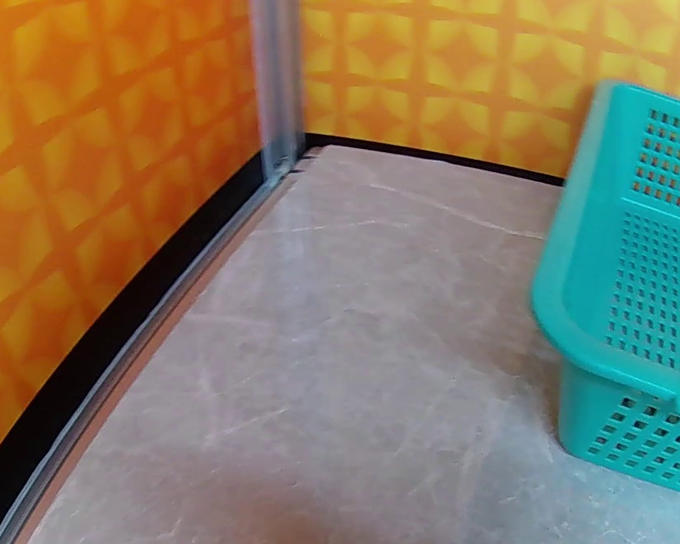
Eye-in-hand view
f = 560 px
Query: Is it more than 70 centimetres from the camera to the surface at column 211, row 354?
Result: No.
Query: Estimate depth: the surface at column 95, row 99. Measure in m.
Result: 0.316 metres.
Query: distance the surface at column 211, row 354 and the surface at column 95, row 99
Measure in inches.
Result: 7.1 inches.
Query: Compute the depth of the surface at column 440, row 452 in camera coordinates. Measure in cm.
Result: 26.3 centimetres.
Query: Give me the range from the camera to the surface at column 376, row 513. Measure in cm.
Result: 23.7 centimetres.
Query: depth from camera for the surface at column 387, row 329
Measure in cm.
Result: 33.2 centimetres.
